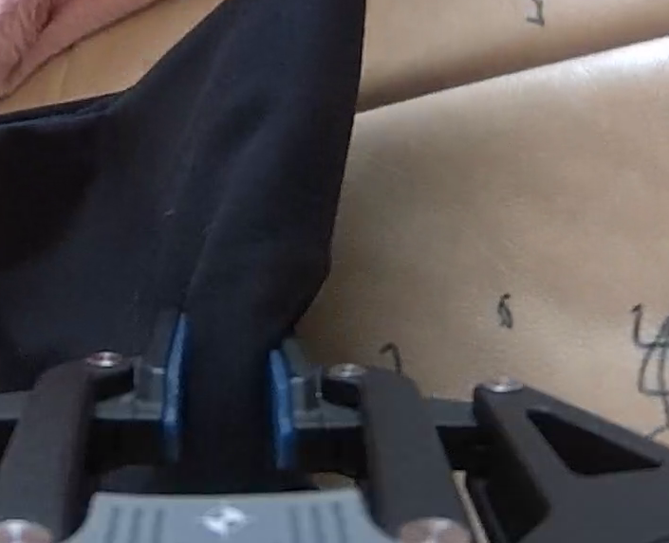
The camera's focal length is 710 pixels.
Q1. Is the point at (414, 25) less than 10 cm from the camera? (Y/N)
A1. N

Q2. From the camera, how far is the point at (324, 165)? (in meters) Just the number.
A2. 0.155

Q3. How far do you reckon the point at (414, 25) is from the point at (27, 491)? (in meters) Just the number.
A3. 0.209

